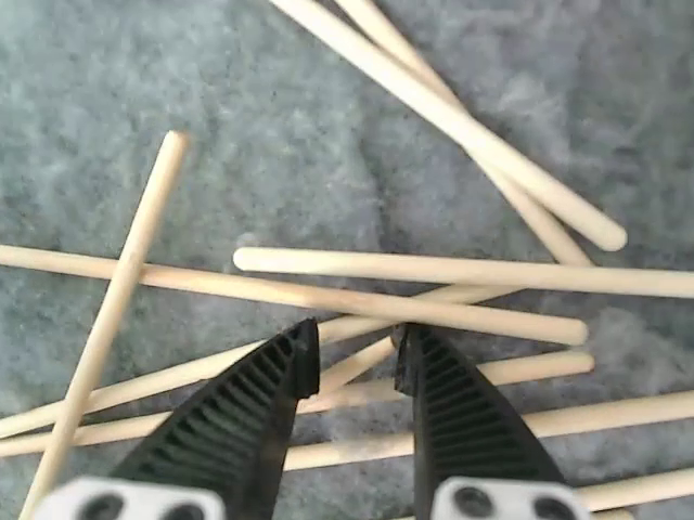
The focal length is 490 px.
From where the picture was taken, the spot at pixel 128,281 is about 0.13 m away.
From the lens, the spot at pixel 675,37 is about 0.10 m away.
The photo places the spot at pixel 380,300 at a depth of 0.12 m.
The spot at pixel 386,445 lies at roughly 0.13 m from the camera.
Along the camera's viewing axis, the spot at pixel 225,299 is 0.13 m out.
